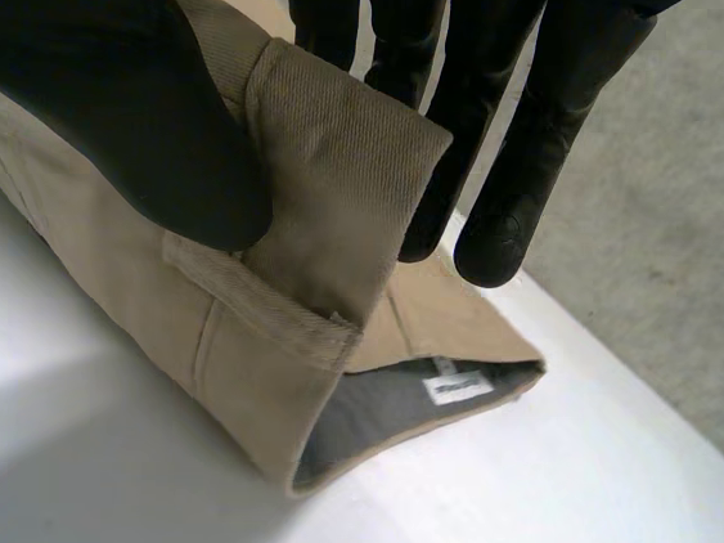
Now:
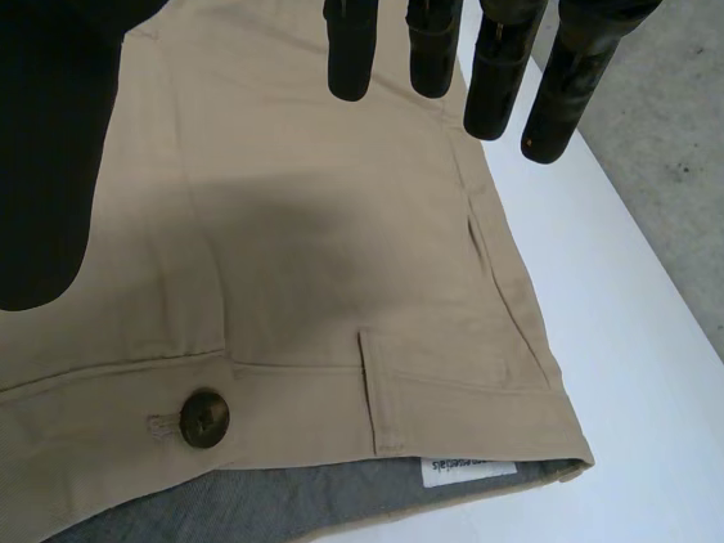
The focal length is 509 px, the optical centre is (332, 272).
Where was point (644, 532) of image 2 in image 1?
[620, 533]
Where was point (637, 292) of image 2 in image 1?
[516, 301]
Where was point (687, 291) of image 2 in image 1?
[553, 290]
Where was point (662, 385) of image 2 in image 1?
[571, 379]
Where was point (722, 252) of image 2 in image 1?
[568, 247]
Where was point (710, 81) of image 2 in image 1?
[508, 107]
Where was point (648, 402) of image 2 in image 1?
[567, 399]
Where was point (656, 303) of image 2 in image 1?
[534, 306]
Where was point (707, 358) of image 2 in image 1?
[592, 344]
